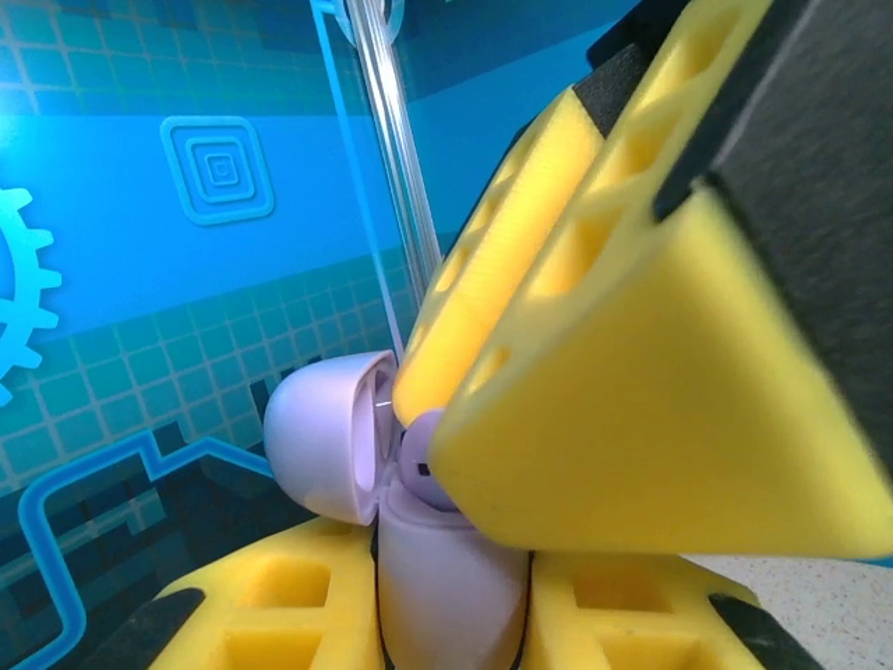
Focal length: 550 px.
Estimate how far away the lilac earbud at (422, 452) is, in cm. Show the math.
Physical size ≈ 1.2 cm
Edges: (417, 418), (430, 505)
Size in pixels = sqrt((430 - 417)^2 + (505 - 418)^2) = 88 px
Distance = focal length * physical size / size in pixels = 550 * 1.2 / 88 = 7.5 cm
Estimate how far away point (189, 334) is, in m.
0.563
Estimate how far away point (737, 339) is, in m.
0.038
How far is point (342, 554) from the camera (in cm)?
7.2
